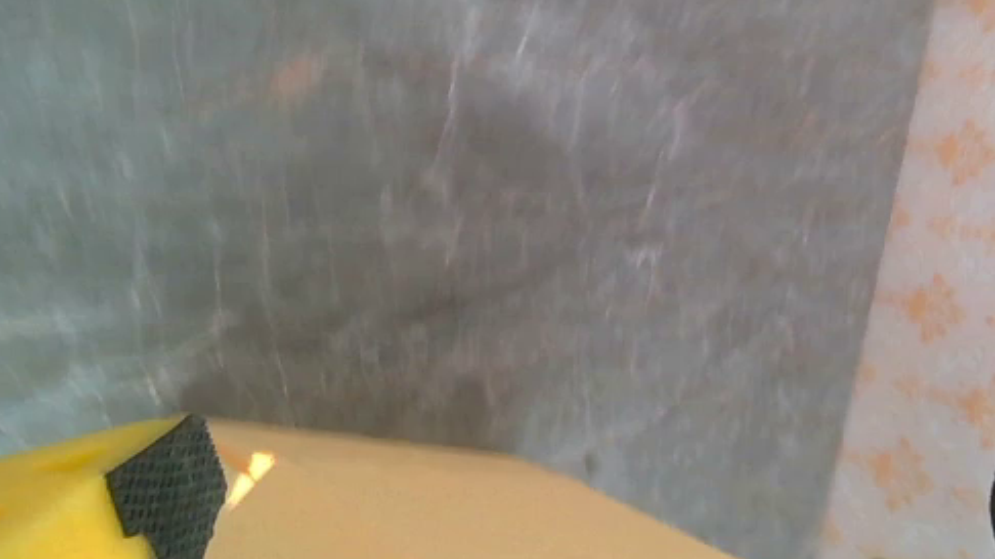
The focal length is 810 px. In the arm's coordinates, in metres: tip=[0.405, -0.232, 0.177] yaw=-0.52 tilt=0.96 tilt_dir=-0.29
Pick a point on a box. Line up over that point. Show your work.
Box: pixel (465, 551)
Spot straight below the gripper: (45, 208)
Offset right in the image ~ 0.040 m
Offset up in the image ~ -0.077 m
Image right, in the arm's axes = (cos(yaw), sin(yaw)) = (cos(-0.52), sin(-0.52)) = (0.868, -0.497)
Image up, in the arm's axes = (-sin(yaw), cos(yaw)) = (0.497, 0.868)
Move = offset right * image right + offset up * image up = 0.040 * (0.868, -0.497) + (-0.077) * (0.497, 0.868) = (-0.004, -0.087) m
Target = tip + move = (0.405, -0.232) + (-0.004, -0.087) = (0.401, -0.319) m
Length of the move = sqrt((-0.004)**2 + (-0.087)**2) = 0.087 m
Lined up to begin with (within 0.02 m)? 0.087 >= 0.02, so no
